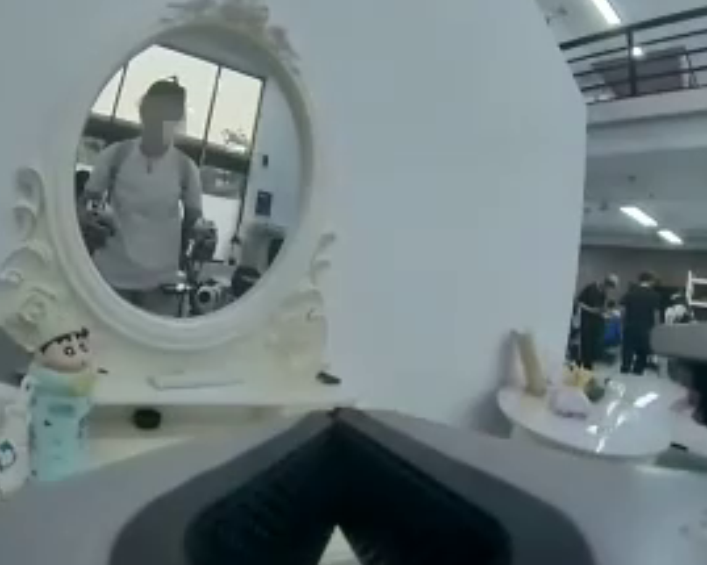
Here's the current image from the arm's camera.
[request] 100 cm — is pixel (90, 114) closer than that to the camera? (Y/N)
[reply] Y
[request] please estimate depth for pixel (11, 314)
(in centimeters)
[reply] 52.7 cm
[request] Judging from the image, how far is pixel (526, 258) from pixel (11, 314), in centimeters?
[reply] 151.6 cm
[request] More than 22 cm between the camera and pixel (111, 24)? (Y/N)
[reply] Y
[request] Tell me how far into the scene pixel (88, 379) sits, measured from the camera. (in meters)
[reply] 0.435 m
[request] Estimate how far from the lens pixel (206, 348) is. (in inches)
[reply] 29.3 in
